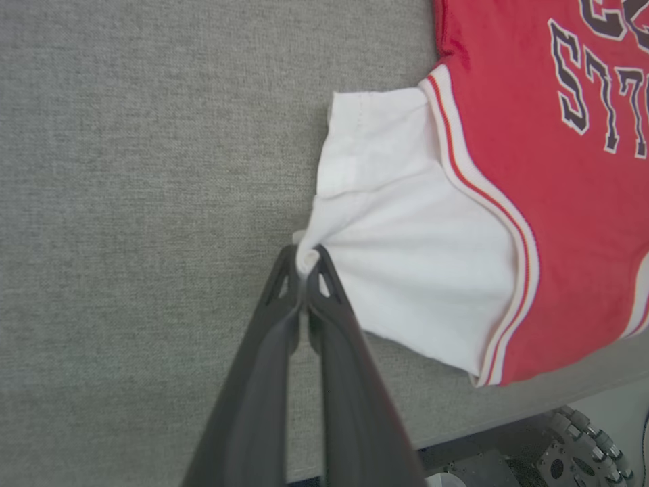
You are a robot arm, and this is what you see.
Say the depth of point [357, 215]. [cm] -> 14.2cm
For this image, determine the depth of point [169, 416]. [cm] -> 13.0cm
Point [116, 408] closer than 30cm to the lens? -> Yep
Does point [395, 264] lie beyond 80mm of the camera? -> Yep
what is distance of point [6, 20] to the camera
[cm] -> 10.3cm
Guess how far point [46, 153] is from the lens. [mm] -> 109mm
